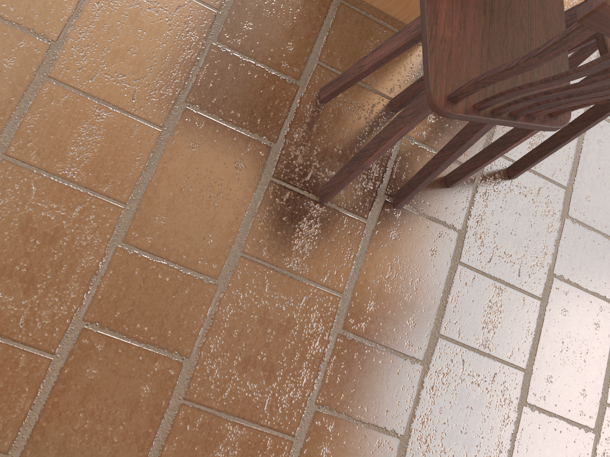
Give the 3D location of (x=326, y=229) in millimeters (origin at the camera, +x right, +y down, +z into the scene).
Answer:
(80, 6, 1954)

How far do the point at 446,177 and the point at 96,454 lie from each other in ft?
5.23

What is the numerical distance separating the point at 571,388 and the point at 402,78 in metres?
1.44

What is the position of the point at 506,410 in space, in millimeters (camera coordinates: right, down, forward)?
(780, 706, 2042)

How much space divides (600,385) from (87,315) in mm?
2017

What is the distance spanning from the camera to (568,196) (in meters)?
2.31

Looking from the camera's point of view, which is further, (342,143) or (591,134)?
(591,134)

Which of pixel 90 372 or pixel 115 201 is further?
pixel 115 201

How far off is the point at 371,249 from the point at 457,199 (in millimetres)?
441

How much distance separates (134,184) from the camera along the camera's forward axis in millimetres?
1781

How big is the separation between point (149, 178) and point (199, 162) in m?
0.18

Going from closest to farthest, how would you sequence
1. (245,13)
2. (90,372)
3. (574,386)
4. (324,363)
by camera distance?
(90,372) < (324,363) < (245,13) < (574,386)

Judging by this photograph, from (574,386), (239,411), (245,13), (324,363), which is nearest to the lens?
(239,411)

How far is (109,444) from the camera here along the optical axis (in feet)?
5.33

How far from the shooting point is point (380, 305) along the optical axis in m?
1.97

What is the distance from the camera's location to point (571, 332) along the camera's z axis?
7.19 feet

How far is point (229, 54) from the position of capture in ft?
6.43

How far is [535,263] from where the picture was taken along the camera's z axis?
220 centimetres

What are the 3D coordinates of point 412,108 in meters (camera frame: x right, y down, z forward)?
(0.28, -0.32, 1.39)

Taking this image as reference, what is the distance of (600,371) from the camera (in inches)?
86.6

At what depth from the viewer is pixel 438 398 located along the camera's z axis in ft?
6.45

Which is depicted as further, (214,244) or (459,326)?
(459,326)

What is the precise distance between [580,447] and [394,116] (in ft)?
4.98
